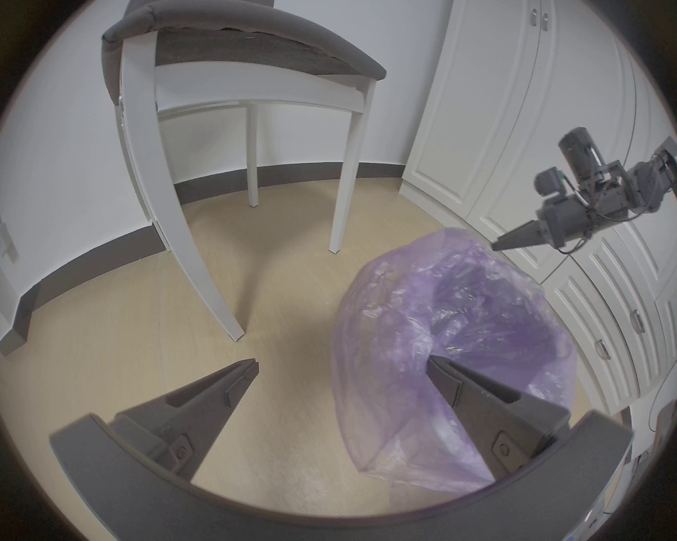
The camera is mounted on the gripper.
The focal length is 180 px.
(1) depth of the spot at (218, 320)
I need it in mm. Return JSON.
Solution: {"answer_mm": 244}
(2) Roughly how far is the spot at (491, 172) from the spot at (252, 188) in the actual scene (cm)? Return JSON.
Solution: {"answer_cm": 87.6}
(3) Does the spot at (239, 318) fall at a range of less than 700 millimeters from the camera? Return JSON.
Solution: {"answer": true}
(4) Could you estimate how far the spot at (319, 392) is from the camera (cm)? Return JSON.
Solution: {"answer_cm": 27.8}
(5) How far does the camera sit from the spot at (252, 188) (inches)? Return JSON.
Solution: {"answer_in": 22.4}
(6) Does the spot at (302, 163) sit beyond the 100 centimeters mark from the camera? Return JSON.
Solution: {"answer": false}
